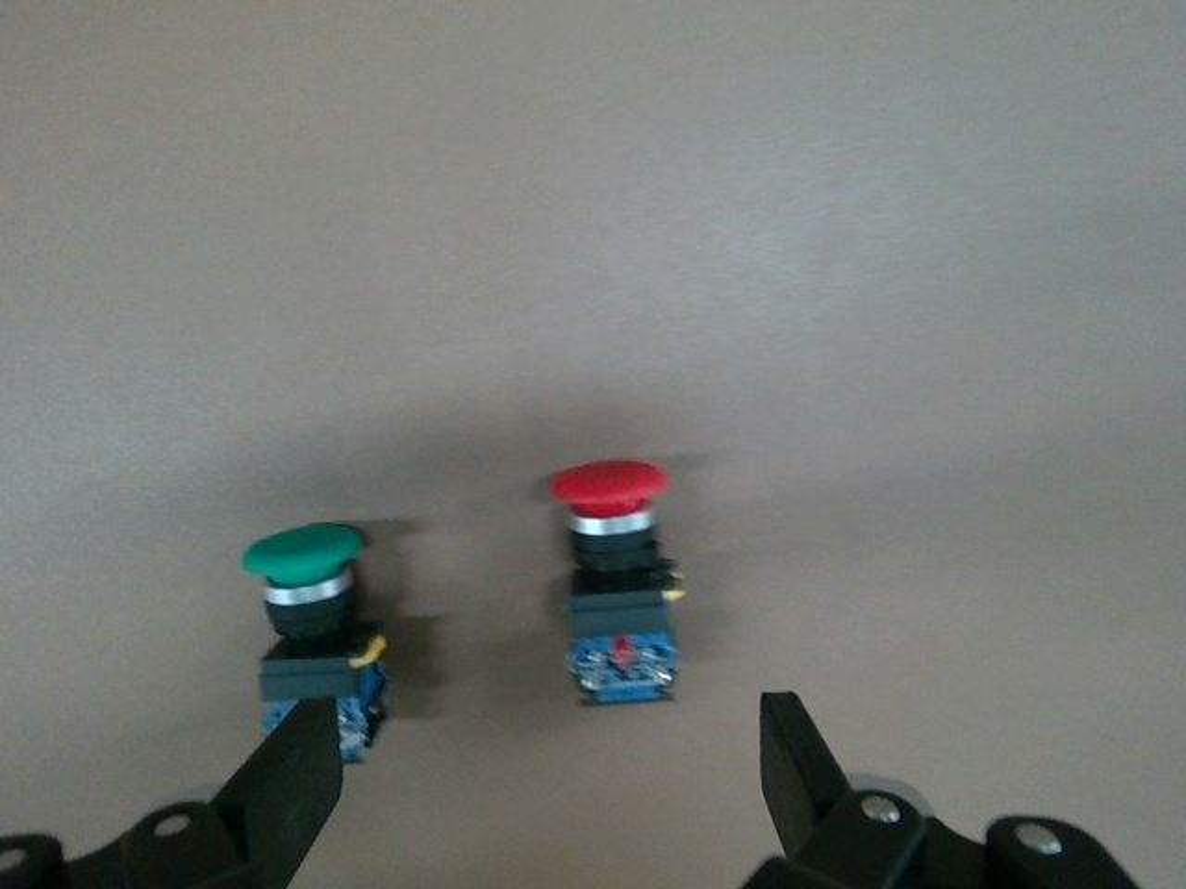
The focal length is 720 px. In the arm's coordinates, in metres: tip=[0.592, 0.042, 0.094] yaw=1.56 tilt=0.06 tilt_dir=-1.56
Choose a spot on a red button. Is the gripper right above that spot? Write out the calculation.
Red button: at (616, 589)
Where the gripper would land: (574, 602)
Offset right in the image ≈ 0.013 m
Offset up in the image ≈ 0.004 m
Image right, in the arm's axes = (cos(yaw), sin(yaw)) = (cos(1.56), sin(1.56)) = (0.011, 1.000)
Image up, in the arm's axes = (-sin(yaw), cos(yaw)) = (-1.000, 0.011)
Move = offset right × image right + offset up × image up = 0.013 × (0.011, 1.000) + 0.004 × (-1.000, 0.011) = (-0.004, 0.013) m
Target = tip + move = (0.592, 0.042) + (-0.004, 0.013) = (0.588, 0.055) m
Length of the move = √((-0.004)² + 0.013²) = 0.014 m
Lined up (within 0.02 m)? 0.014 < 0.02, so yes
